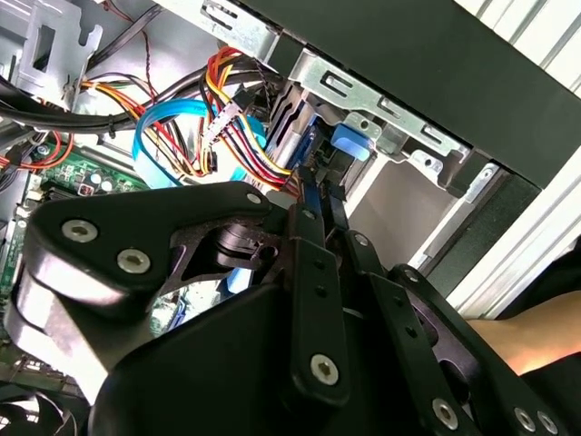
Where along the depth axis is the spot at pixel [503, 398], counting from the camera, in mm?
79
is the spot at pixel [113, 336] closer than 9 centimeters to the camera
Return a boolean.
True
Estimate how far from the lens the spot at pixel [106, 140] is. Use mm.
292
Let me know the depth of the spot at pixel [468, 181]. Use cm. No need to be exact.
16
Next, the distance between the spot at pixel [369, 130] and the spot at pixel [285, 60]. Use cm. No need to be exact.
5
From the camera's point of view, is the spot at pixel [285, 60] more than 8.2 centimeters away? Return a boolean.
True
